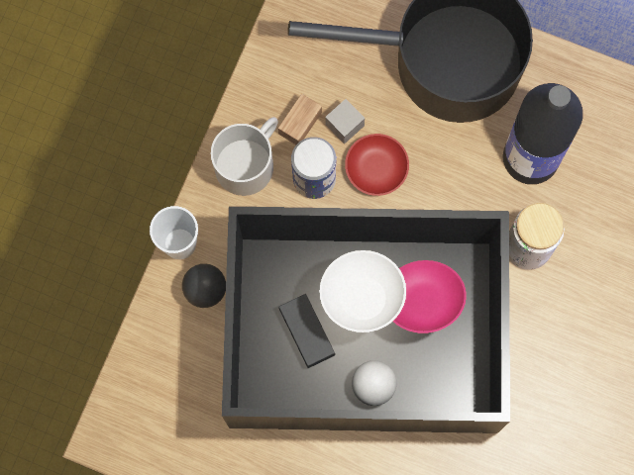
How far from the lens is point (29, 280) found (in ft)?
11.055

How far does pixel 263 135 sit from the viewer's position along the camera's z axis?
237.6cm

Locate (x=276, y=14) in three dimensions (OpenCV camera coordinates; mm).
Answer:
(-63, -353, 2506)

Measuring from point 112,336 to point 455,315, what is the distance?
1229 mm

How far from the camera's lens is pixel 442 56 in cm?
248.4

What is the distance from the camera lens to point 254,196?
2.441 meters

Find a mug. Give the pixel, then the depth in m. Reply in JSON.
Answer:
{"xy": [244, 157], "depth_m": 2.451}

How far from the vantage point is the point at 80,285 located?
11.045 feet

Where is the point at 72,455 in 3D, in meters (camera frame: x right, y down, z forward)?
(-0.363, 0.325, 2.356)

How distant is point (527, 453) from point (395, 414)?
0.876 ft

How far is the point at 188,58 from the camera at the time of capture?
3.475m

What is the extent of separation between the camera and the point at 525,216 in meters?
2.278

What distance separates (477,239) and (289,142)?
1.084 feet

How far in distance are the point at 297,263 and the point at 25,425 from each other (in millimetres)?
1117

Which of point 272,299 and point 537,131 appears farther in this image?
point 272,299

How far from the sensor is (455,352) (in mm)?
2383

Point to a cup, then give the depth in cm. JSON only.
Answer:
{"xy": [174, 232], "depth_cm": 242.6}

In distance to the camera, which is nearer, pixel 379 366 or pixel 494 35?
pixel 379 366
